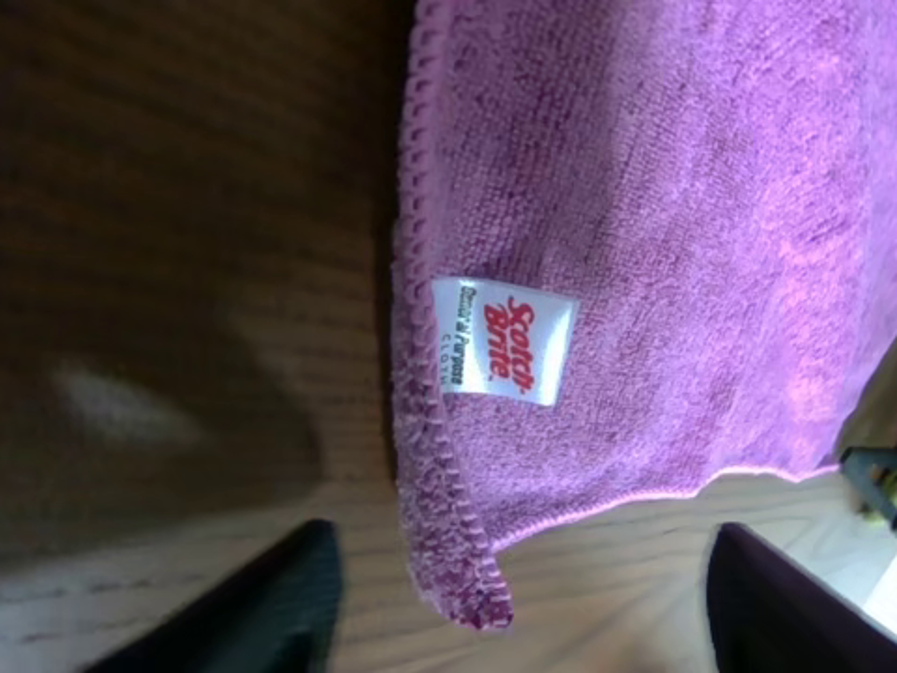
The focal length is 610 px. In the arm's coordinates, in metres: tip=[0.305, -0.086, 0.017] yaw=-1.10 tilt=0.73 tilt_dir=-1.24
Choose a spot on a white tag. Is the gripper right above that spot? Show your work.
White tag: pixel (507, 320)
Where the gripper would land: (406, 451)
Offset right in the image ≈ 0.015 m
Offset up in the image ≈ 0.027 m
Image right, in the arm's axes = (cos(yaw), sin(yaw)) = (cos(-1.10), sin(-1.10)) = (0.454, -0.891)
Image up, in the arm's axes = (-sin(yaw), cos(yaw)) = (0.891, 0.454)
Move = offset right · image right + offset up · image up = 0.015 · (0.454, -0.891) + 0.027 · (0.891, 0.454) = (0.031, -0.001) m
New position = tip + move = (0.305, -0.086) + (0.031, -0.001) = (0.336, -0.087) m
Distance to move = √(0.031² + (-0.001)²) = 0.031 m
Lined up (within 0.02 m)? 0.031 ≥ 0.02, so no
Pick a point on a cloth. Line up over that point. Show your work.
Cloth: pixel (697, 165)
Where the gripper would land: (406, 451)
Offset right in the image ≈ 0.076 m
Offset up in the image ≈ 0.041 m
Image right, in the arm's axes = (cos(yaw), sin(yaw)) = (cos(-1.10), sin(-1.10)) = (0.454, -0.891)
Image up, in the arm's axes = (-sin(yaw), cos(yaw)) = (0.891, 0.454)
Move = offset right · image right + offset up · image up = 0.076 · (0.454, -0.891) + 0.041 · (0.891, 0.454) = (0.071, -0.049) m
New position = tip + move = (0.305, -0.086) + (0.071, -0.049) = (0.376, -0.135) m
Distance to move = √(0.071² + (-0.049)²) = 0.086 m
Already lined up (within 0.02 m)? 0.086 ≥ 0.02, so no
